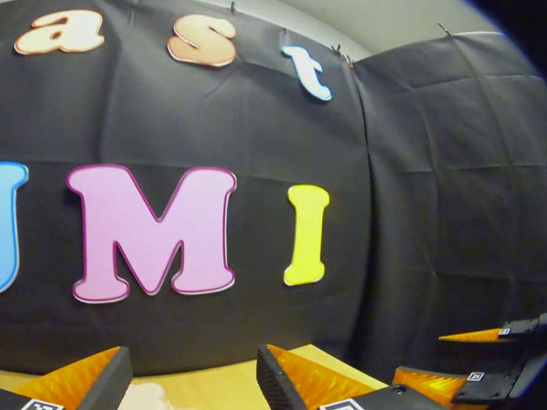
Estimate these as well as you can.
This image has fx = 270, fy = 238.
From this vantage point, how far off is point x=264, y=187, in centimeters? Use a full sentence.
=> The estimated depth of point x=264, y=187 from the camera is 70.6 centimeters.
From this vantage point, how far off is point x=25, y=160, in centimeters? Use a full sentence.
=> The estimated depth of point x=25, y=160 from the camera is 35.8 centimeters.
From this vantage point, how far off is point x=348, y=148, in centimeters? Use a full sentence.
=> The estimated depth of point x=348, y=148 from the camera is 93.1 centimeters.
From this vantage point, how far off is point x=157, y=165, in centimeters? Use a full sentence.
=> The estimated depth of point x=157, y=165 from the camera is 54.8 centimeters.
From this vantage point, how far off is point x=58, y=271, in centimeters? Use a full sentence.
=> The estimated depth of point x=58, y=271 from the camera is 38.0 centimeters.
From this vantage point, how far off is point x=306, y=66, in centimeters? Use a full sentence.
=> The estimated depth of point x=306, y=66 from the camera is 91.4 centimeters.
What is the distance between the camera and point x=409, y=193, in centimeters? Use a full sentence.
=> From the look of it, point x=409, y=193 is 93.5 centimeters from the camera.
